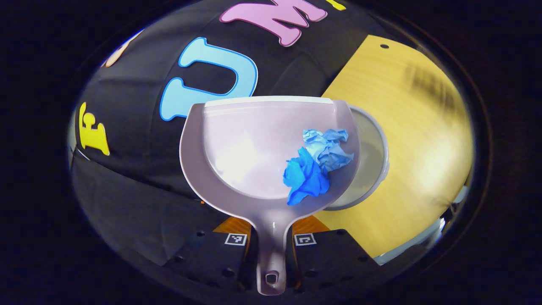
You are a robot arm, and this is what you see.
est. distance pixel column 251, row 228 to the dustpan located at column 254, row 161: 7.6 centimetres
distance between pixel column 251, row 132 and pixel column 324, row 237: 12.8 centimetres
lens-to-dustpan located at column 254, row 161 distance: 14.1 centimetres
pixel column 317, row 237–pixel column 281, row 108 distance: 14.1 centimetres
pixel column 281, row 108 distance from viewpoint: 14.2 centimetres
